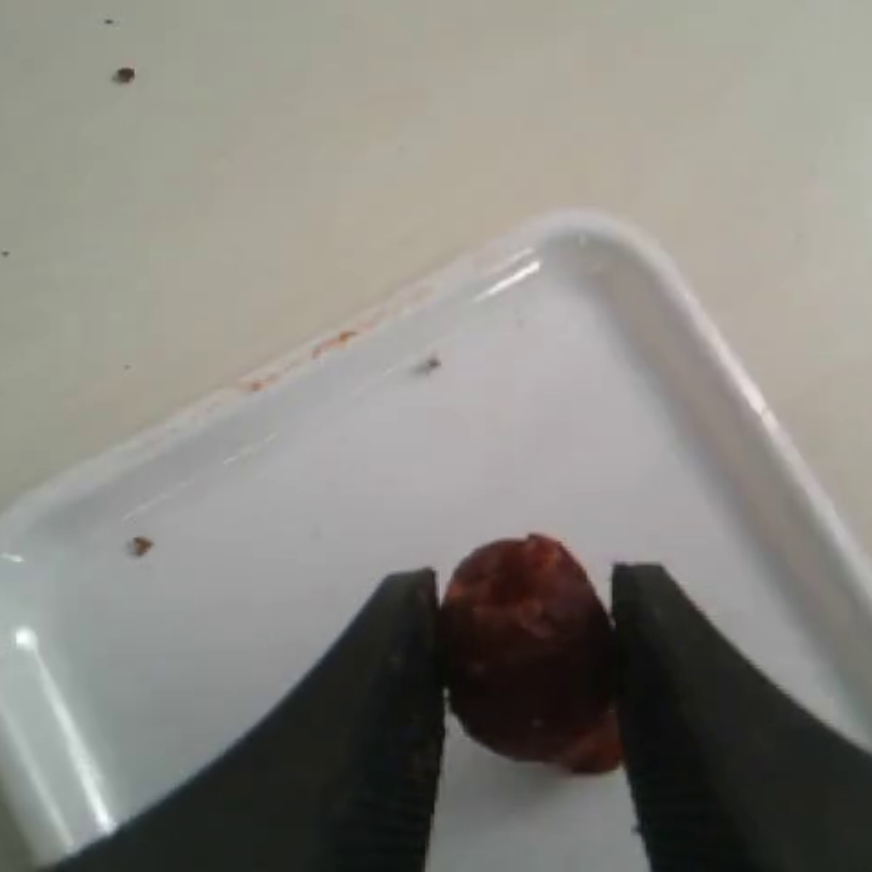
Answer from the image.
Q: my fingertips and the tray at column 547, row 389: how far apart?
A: approx 12.9 centimeters
